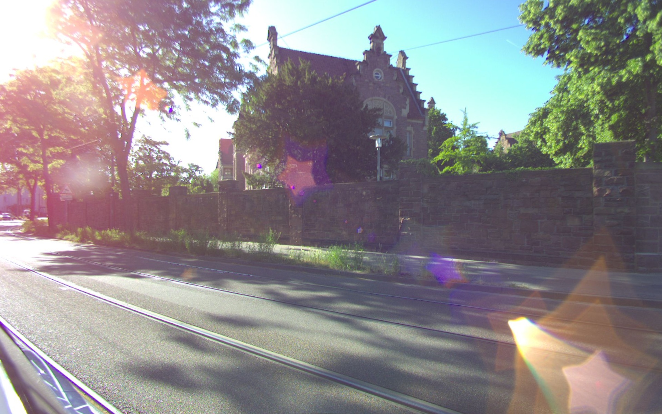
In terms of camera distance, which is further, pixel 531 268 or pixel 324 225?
pixel 324 225

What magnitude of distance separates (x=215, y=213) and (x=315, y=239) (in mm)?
6519

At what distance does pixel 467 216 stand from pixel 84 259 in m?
12.4

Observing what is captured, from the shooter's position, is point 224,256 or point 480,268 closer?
point 480,268

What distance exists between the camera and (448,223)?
32.2 ft

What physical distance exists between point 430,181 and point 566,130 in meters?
8.50

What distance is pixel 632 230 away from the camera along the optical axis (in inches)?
287

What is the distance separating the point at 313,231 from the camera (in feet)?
42.6

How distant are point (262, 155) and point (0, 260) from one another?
12153 millimetres

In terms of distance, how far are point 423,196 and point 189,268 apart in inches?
315

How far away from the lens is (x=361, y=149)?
1801 cm

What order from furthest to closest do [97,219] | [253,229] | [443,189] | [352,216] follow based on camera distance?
[97,219], [253,229], [352,216], [443,189]

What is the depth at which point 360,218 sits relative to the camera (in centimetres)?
1165

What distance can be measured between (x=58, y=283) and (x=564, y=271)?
11091 mm

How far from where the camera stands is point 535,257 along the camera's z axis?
8355 mm

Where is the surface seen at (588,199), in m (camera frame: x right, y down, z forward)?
(5.99, -0.13, 7.83)

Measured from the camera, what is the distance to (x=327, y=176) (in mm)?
19321

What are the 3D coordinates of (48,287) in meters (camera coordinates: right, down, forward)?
(-5.69, 1.62, 7.05)

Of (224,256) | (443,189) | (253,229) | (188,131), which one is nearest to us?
(443,189)

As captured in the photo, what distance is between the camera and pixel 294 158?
67.4 feet

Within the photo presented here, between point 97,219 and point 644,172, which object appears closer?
point 644,172

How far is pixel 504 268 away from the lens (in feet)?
26.5

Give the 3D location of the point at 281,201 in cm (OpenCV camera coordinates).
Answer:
(-182, -16, 1406)
